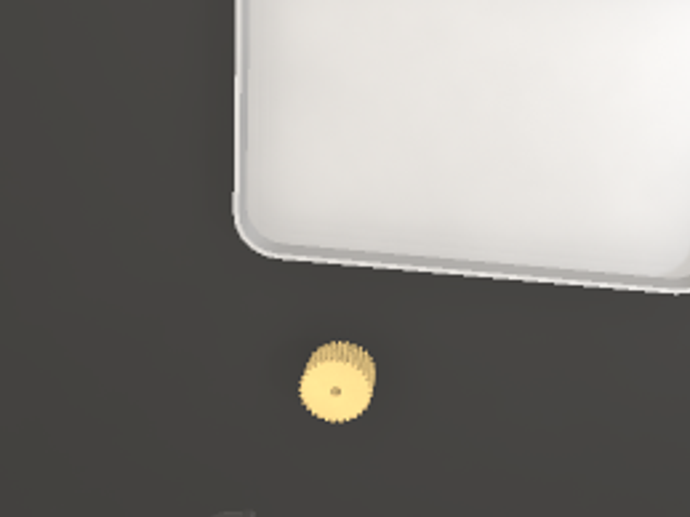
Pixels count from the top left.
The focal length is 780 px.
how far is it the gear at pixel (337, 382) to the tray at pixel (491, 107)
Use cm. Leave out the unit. 18.8
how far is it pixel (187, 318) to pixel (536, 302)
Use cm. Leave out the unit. 21.3
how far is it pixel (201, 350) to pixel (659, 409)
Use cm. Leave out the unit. 28.8
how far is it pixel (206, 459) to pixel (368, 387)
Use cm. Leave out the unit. 13.1
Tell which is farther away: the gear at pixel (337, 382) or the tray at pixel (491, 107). gear
